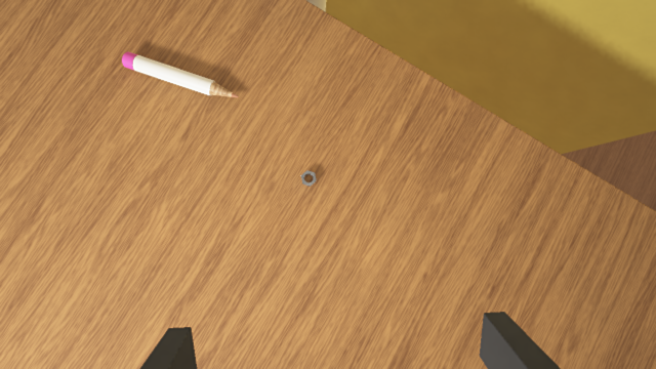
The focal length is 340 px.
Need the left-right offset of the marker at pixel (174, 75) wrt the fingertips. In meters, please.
Left: 0.164 m.
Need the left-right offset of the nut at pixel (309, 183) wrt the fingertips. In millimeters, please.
Left: 15 mm.
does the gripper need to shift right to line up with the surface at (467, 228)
Yep.
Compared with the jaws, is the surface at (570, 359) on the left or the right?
Right.
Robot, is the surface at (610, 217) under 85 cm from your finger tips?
Yep.
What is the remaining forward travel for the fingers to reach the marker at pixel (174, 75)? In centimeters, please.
Approximately 30.1 cm.
